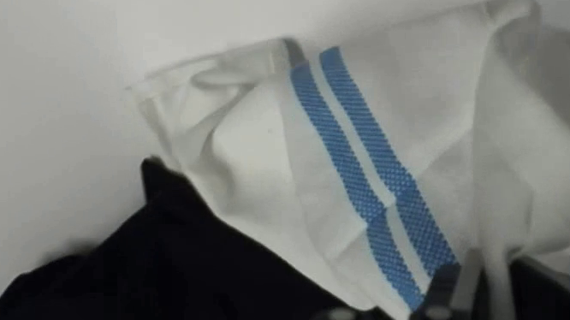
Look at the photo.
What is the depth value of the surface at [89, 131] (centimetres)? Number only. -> 45.1
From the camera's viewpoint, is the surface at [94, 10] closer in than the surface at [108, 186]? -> Yes
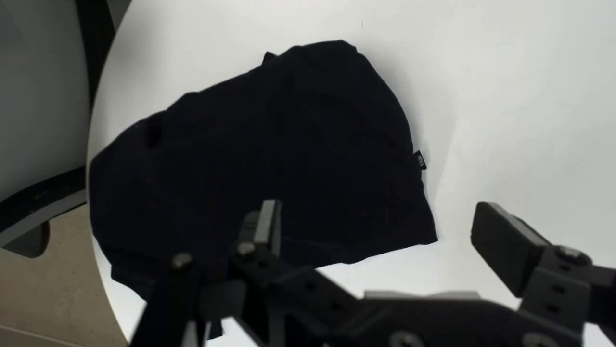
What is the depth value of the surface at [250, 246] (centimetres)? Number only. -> 11.4
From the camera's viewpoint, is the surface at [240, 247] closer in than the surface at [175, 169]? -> Yes
